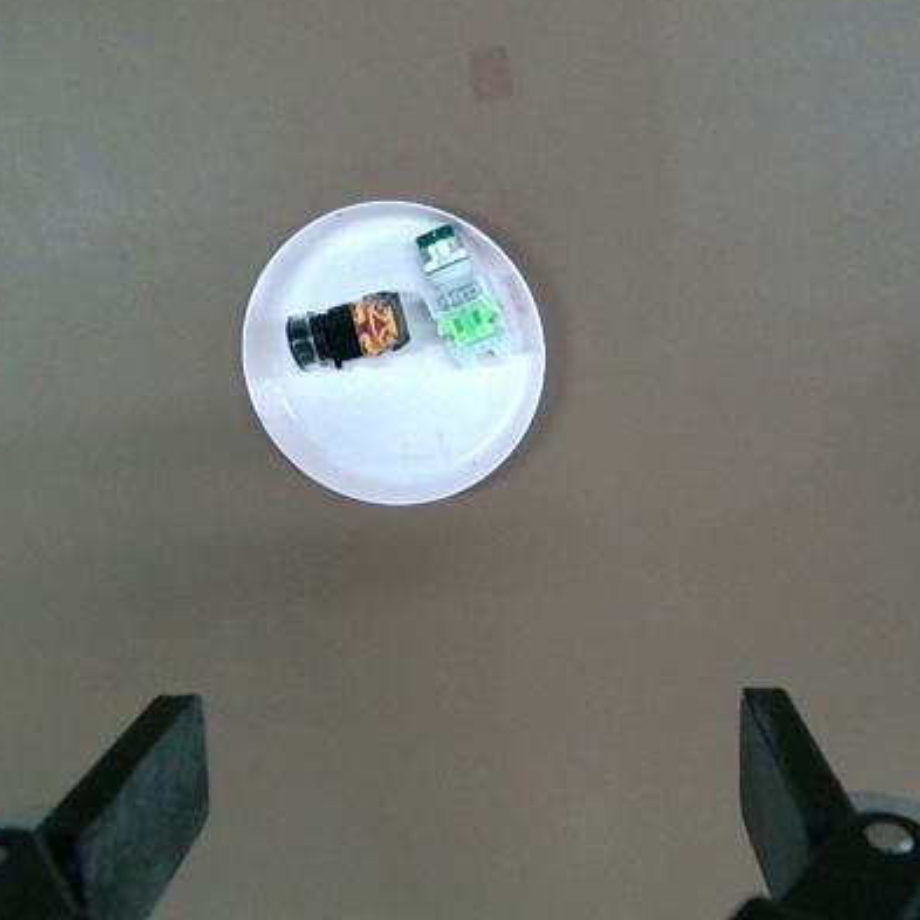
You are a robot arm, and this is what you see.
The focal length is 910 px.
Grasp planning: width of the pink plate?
Approximately 0.187 m
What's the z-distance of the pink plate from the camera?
Approximately 0.572 m
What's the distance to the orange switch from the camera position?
Approximately 0.534 m
